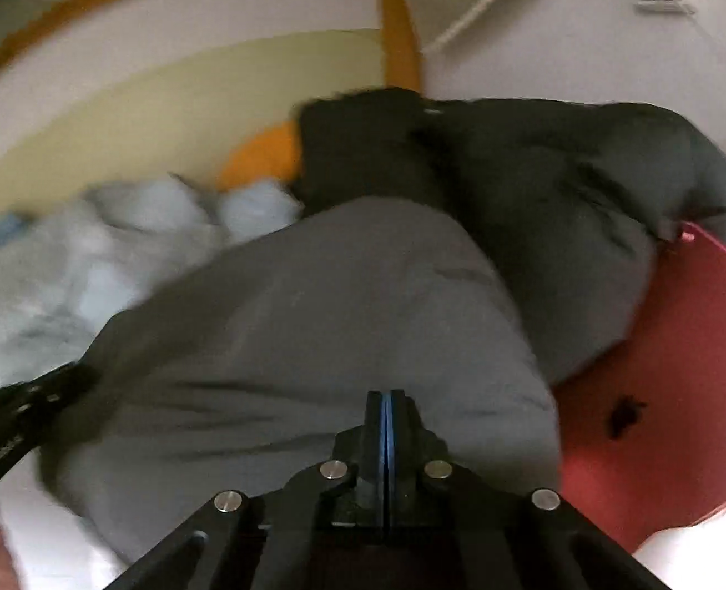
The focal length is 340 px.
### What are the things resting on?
A white surface

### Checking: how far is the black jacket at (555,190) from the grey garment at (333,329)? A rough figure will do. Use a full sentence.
The grey garment at (333,329) lies at a distance from the black jacket at (555,190) of about 0.21 m.

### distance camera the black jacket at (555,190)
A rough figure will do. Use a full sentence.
The camera depth at the black jacket at (555,190) is 0.24 m.

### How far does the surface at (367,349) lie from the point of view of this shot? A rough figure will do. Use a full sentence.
The estimated depth of the surface at (367,349) from the camera is 0.15 m.

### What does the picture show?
A black gripper is in front of a pile of dark, light grey and red fabric items on a white surface.

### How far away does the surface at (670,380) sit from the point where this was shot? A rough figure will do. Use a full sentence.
The surface at (670,380) has a depth from the camera of 0.14 m.

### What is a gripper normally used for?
Grasping and moving objects

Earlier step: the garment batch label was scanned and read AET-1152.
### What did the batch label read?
The batch label read AET-1152.

